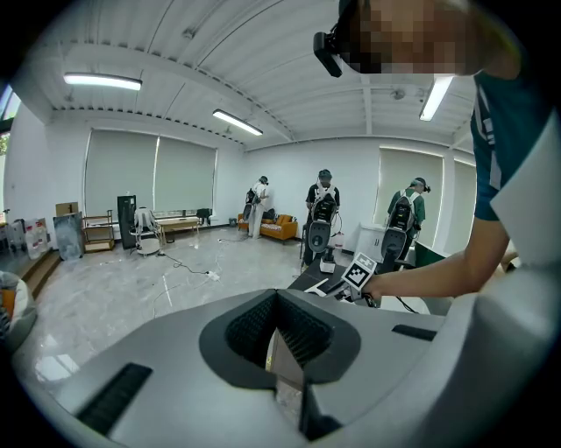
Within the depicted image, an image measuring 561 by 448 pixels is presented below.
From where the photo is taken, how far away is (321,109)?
2.09m

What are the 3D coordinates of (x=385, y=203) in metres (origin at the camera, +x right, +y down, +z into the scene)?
(2.480, -0.492, 2.622)

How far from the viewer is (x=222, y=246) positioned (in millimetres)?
2880

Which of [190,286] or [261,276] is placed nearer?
[190,286]

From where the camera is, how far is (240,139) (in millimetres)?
3981

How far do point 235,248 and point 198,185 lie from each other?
2.51 metres

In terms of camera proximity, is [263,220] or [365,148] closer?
[365,148]

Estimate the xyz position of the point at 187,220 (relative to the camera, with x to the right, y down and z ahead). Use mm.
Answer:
(-2429, -86, 3058)

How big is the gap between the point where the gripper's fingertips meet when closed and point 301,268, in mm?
2306

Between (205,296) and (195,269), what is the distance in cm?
68.8

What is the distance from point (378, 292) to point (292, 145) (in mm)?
4172

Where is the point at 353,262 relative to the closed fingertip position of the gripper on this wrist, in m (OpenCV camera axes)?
(0.204, 0.056, 0.235)

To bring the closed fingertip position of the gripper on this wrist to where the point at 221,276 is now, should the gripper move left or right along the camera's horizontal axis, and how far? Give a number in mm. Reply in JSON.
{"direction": "left", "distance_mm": 859}

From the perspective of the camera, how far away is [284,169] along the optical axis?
151.97 inches

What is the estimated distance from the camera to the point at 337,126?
8.515 ft

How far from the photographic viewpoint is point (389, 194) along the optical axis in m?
2.54

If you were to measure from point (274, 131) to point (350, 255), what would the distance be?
388.9 centimetres

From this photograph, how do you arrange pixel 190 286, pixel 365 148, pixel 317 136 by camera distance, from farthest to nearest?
pixel 317 136, pixel 365 148, pixel 190 286

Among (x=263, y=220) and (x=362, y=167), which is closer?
(x=362, y=167)

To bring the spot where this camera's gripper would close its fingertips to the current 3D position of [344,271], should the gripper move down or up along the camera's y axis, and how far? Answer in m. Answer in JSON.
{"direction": "down", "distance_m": 0.217}

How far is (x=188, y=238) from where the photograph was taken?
3.09 meters

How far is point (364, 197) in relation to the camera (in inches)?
111.03

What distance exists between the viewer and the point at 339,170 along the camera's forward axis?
3.03m

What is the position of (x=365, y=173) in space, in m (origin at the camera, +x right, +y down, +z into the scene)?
(2.048, -1.209, 2.720)

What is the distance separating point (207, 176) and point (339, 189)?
3994mm

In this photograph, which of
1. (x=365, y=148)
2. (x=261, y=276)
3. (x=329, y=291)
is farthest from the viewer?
(x=365, y=148)

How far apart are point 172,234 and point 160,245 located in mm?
880
